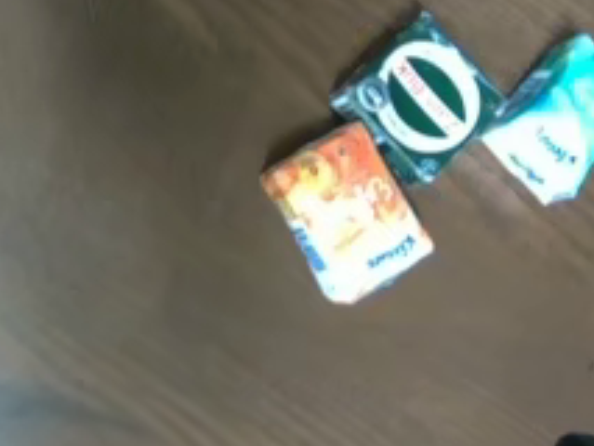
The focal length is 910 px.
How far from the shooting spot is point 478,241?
50.6 centimetres

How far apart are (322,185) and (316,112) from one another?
52mm

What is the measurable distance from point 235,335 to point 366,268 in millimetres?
71

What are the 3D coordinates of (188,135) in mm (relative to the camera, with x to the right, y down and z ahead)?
(-55, -44, 451)

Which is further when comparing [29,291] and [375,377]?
[375,377]

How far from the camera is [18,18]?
0.423 m

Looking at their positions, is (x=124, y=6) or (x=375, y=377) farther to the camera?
(x=375, y=377)

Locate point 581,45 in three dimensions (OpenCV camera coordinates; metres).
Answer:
(0.142, -0.092, 0.504)

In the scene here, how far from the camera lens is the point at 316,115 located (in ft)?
1.564

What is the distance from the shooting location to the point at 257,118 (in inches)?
18.31

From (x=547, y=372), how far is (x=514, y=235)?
7.3 cm

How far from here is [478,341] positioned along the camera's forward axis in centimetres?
50.2

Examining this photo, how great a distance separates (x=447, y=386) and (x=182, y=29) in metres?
0.226

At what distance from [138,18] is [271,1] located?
0.072 meters

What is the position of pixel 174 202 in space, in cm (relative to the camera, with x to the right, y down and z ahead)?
(-6.1, -1.0, 44.6)

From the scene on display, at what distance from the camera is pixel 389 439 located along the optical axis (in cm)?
48.1

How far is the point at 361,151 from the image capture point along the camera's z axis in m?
0.451

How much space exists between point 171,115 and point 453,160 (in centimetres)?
15.3

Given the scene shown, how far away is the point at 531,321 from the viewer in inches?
20.23

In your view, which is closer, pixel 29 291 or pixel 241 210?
pixel 29 291

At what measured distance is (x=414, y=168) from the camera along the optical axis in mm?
471
